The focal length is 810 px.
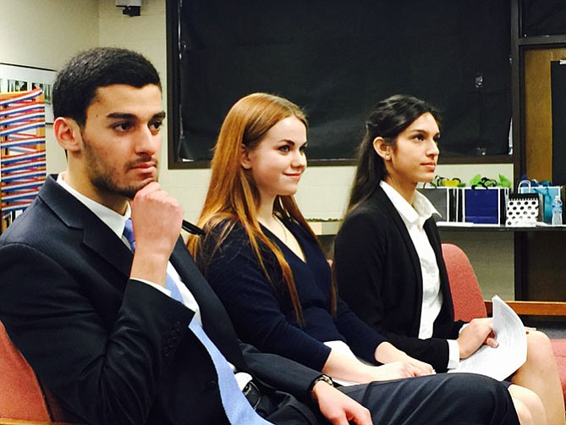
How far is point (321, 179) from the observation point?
5.77 m

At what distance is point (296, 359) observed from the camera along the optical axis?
1.87 metres

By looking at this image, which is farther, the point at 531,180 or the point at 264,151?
the point at 531,180

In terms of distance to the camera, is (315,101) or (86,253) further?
(315,101)

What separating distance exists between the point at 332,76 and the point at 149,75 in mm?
4289

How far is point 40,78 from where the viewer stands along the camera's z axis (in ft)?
18.8

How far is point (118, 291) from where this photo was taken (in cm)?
141

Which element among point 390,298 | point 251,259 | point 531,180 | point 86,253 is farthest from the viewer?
point 531,180

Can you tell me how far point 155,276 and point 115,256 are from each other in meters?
0.10

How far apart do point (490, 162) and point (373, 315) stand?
11.1 feet

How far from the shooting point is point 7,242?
1.37m

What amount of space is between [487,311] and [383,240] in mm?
843

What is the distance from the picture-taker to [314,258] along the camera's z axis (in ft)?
7.04

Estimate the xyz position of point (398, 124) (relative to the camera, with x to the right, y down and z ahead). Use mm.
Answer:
(351, -267, 2469)

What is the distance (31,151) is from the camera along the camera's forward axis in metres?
5.10

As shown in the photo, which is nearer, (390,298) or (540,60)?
(390,298)

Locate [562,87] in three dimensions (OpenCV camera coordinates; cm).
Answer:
(184, -82, 532)

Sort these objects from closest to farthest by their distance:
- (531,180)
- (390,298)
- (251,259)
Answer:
(251,259), (390,298), (531,180)

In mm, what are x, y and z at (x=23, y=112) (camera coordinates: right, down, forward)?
(-1632, -630, 5083)

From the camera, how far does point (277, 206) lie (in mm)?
2188

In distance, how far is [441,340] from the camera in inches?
88.7

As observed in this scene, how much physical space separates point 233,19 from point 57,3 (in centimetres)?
130

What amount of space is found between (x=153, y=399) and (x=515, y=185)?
433 centimetres
